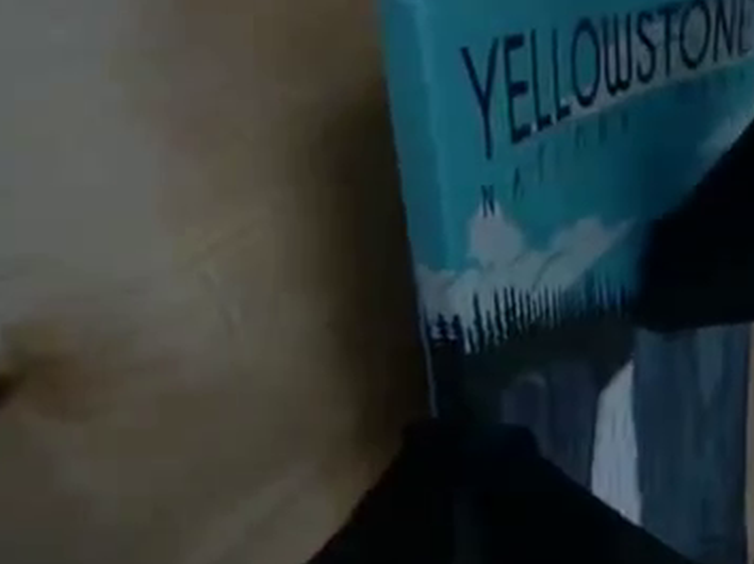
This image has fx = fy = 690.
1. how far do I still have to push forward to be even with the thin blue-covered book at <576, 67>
8 mm
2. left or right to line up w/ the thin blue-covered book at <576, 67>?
Right
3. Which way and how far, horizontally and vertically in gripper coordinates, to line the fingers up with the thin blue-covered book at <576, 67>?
Right: 16 mm; up: 58 mm
